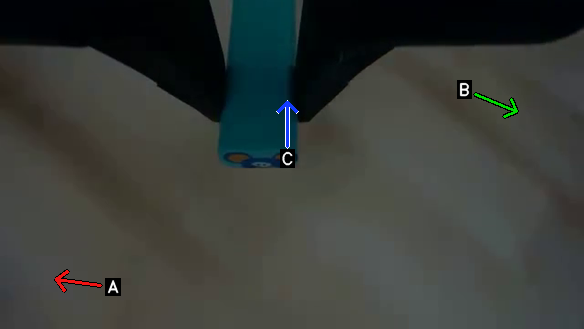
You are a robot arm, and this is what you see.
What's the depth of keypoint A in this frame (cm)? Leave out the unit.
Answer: 11.3
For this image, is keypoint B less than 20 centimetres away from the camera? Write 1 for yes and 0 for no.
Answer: 1
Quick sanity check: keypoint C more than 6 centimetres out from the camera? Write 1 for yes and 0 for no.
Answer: 1
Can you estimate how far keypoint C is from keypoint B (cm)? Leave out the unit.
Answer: 13.0
